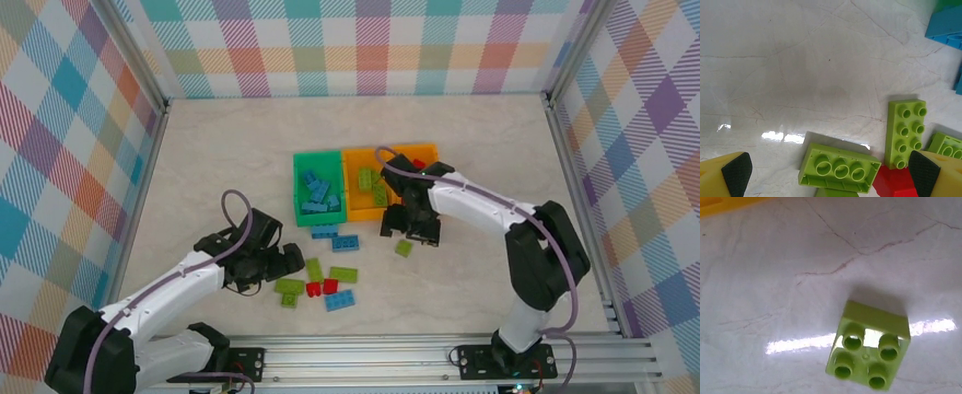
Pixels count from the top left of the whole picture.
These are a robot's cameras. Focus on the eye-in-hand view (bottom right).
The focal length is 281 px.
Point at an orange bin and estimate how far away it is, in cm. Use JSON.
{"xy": [704, 198], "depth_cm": 8.4}
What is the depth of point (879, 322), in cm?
12.5
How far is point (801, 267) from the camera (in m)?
0.13
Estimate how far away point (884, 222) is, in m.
0.12
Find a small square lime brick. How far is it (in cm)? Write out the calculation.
Pixel: (869, 342)
Opposite edges: (859, 382), (881, 310)
Size in the image = √((881 - 859)² + (382 - 310)²) = 75 px
True size ≈ 3.5 cm
Depth = focal length · true size / size in the image = 281 · 3.5 / 75 = 13.1 cm
